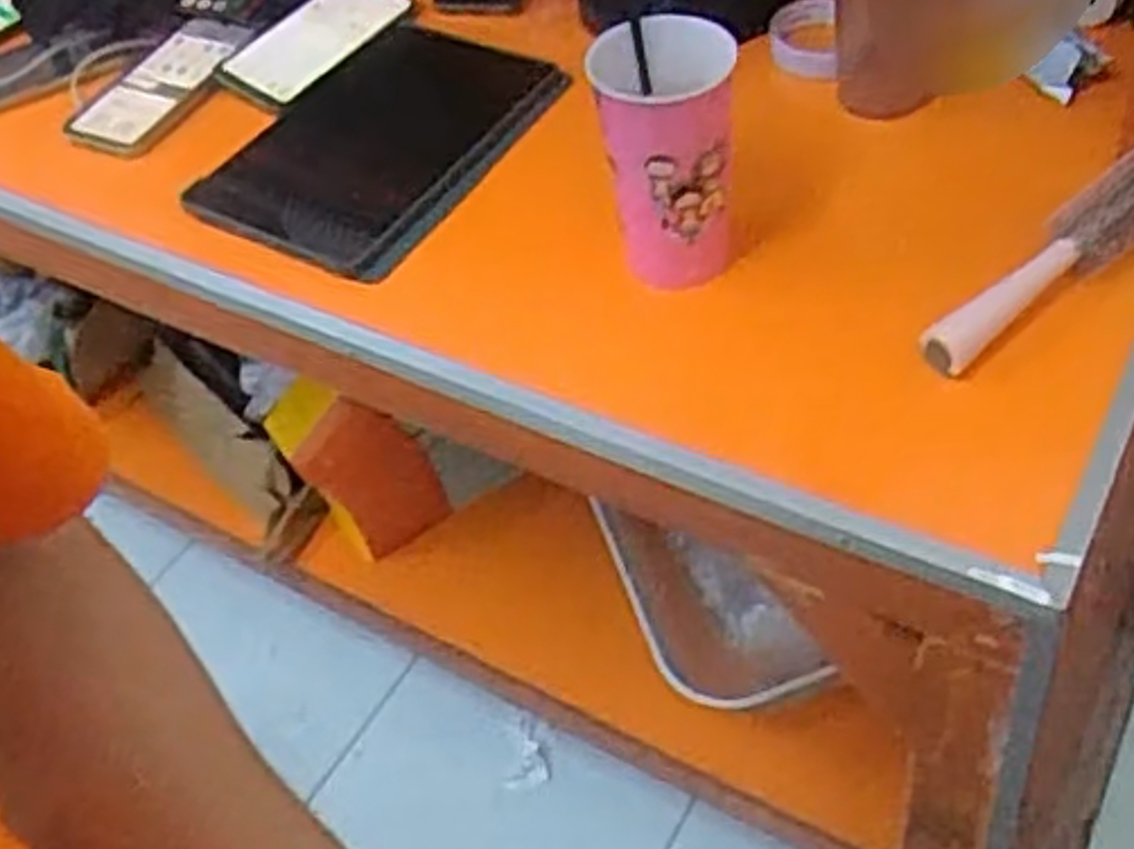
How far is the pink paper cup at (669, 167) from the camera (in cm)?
79.0
